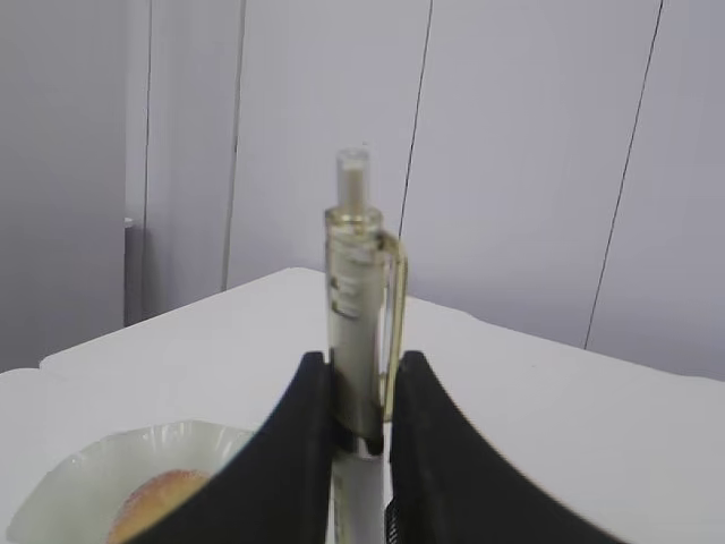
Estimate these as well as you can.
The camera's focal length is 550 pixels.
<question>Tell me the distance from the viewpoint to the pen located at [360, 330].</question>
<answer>The distance from the camera to the pen located at [360, 330] is 10.8 cm.</answer>
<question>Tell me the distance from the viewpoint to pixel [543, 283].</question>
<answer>The distance from the camera to pixel [543, 283] is 109.3 cm.</answer>
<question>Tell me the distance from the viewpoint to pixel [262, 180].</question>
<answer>The distance from the camera to pixel [262, 180] is 131.9 cm.</answer>
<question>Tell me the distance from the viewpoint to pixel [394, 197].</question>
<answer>The distance from the camera to pixel [394, 197] is 118.7 cm.</answer>
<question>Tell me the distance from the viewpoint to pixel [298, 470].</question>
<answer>The distance from the camera to pixel [298, 470] is 7.5 cm.</answer>
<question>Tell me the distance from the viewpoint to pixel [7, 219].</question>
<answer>The distance from the camera to pixel [7, 219] is 119.3 cm.</answer>
